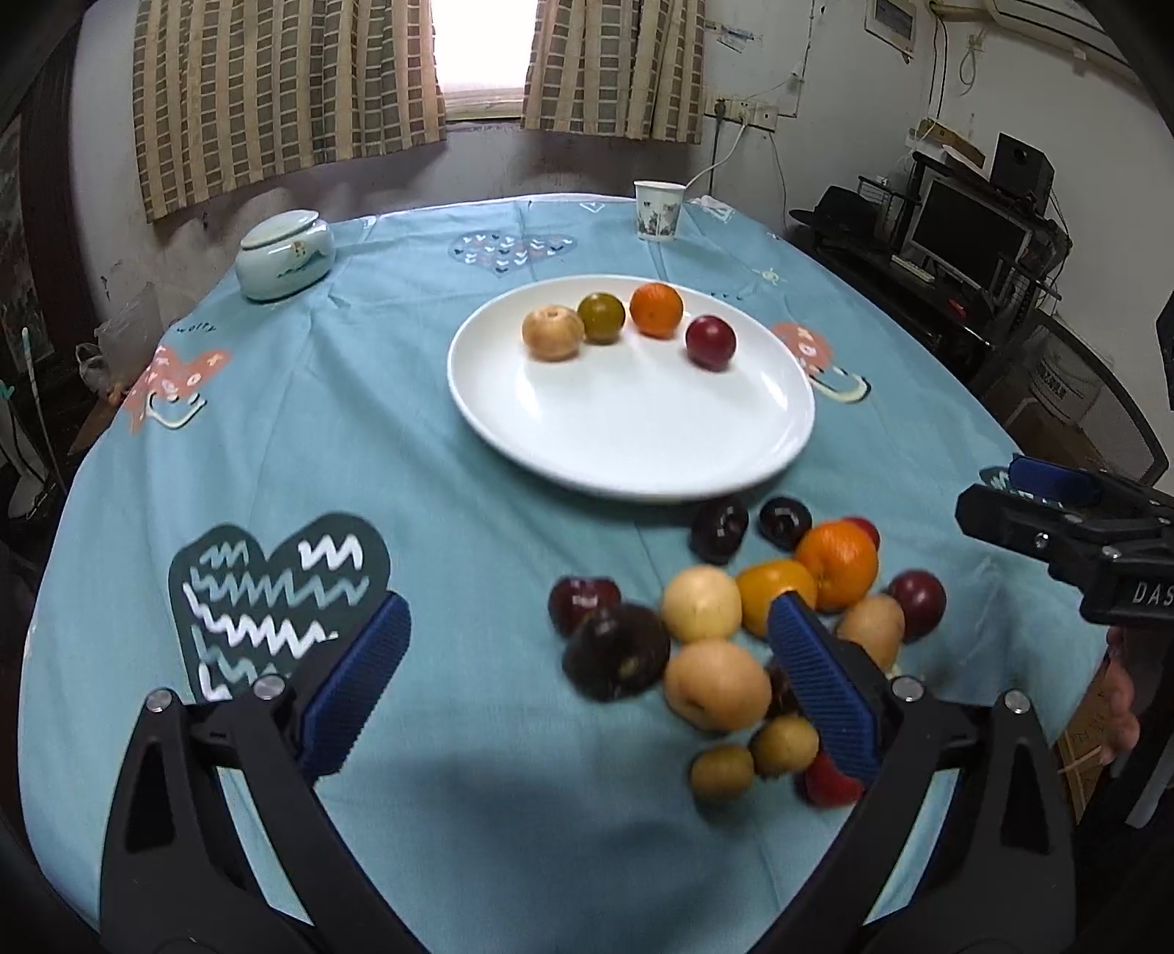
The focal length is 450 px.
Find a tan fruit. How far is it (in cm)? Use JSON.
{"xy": [552, 335], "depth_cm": 31.2}
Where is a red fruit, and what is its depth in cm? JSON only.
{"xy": [710, 342], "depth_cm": 32.1}
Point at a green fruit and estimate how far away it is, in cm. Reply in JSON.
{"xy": [600, 316], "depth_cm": 33.3}
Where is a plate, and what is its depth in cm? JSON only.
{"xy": [632, 434], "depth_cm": 28.4}
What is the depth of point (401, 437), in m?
0.273
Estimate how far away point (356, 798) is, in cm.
12.9
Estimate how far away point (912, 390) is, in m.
0.352
